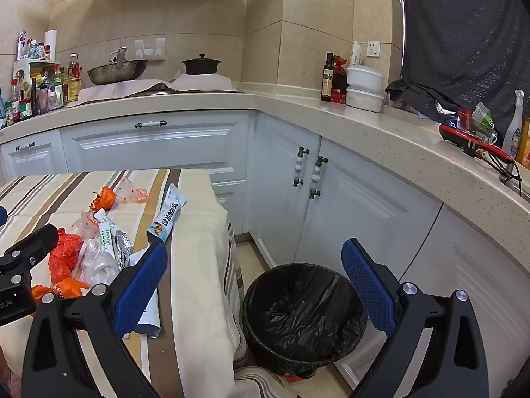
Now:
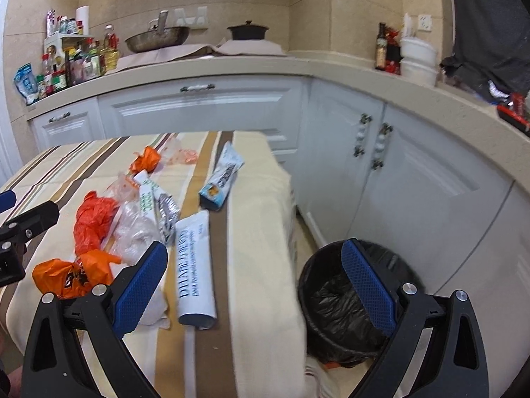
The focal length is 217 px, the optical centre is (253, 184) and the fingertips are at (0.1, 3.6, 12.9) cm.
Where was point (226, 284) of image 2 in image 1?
[170, 304]
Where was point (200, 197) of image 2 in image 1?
[148, 234]
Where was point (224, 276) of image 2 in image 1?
[168, 298]
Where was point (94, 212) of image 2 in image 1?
[64, 247]
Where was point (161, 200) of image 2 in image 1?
[117, 237]
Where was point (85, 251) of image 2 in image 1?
[60, 279]
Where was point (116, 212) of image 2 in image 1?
[81, 247]
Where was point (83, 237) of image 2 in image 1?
[57, 268]
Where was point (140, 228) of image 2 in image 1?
[102, 261]
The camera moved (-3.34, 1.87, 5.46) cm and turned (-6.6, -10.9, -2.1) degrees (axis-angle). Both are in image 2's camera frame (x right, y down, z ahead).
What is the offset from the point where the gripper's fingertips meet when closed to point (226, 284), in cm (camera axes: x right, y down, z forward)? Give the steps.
Same point in image 1: (170, 304)
Lens distortion: too large to triangulate
Depth ≈ 18.0 cm
Right of the camera ≈ -2.5 cm
Down from the camera ≈ 9.1 cm
From the fingertips = (right, down, depth) − fingertips = (-2.5, 9.1, 18.0) − (0.1, 3.6, 12.9) = (-2.6, 5.5, 5.1) cm
Would the fingertips close on that exact spot? no
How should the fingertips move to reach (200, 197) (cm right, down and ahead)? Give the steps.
Same point in image 1: (148, 234)
Lens distortion: too large to triangulate
Depth ≈ 25.4 cm
Right of the camera ≈ -6.4 cm
Down from the camera ≈ 1.6 cm
From the fingertips = (right, down, depth) − fingertips = (-6.4, 1.6, 25.4) − (0.1, 3.6, 12.9) = (-6.5, -2.0, 12.5) cm
Would the fingertips close on that exact spot? no
